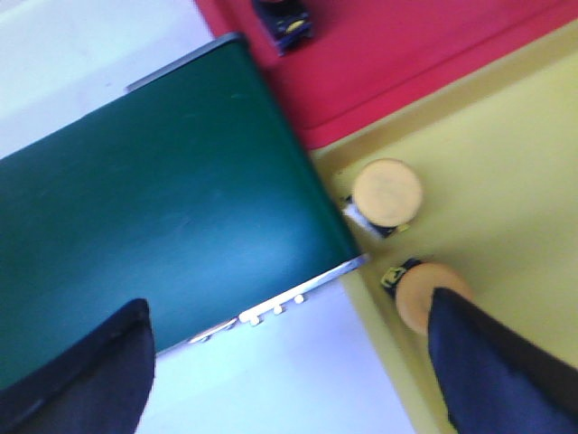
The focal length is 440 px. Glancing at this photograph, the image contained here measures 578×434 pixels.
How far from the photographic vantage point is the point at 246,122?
26.2cm

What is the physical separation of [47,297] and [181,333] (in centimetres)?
8.1

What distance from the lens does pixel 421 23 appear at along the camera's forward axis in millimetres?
334

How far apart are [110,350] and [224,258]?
164mm

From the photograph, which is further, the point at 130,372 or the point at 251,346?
the point at 251,346

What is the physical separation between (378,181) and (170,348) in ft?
0.48

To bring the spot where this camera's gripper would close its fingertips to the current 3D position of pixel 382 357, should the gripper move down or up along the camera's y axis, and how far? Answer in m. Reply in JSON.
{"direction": "down", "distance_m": 0.062}

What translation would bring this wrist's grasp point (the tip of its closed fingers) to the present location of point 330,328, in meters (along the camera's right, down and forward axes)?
(0.028, 0.053, 0.194)

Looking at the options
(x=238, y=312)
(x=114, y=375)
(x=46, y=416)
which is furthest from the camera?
(x=238, y=312)

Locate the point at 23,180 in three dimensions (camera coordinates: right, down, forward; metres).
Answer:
(-0.157, -0.016, 0.268)

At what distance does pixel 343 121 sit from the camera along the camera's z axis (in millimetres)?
299

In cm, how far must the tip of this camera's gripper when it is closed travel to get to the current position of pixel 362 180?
14.1

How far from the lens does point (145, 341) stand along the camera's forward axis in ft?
0.35

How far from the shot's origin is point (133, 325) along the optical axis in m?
0.10

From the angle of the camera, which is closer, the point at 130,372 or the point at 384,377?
the point at 130,372

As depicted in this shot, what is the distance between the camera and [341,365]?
1.006 ft

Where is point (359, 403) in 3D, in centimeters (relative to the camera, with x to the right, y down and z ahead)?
(4.9, 13.3, 30.2)

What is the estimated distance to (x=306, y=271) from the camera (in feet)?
0.81

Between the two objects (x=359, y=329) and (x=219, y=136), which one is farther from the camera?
(x=359, y=329)

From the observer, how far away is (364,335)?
12.14 inches

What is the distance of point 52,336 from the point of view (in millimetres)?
254

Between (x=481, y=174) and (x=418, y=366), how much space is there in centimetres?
13.8

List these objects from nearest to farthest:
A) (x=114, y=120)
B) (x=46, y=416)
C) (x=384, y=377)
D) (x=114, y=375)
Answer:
(x=46, y=416) → (x=114, y=375) → (x=114, y=120) → (x=384, y=377)

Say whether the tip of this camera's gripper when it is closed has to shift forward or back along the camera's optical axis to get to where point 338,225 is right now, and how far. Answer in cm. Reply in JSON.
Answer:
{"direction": "forward", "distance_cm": 13.5}

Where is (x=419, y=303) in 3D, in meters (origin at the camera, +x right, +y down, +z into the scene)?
(0.069, 0.050, 0.231)

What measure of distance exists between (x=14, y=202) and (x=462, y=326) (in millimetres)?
264

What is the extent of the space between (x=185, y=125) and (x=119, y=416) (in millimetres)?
197
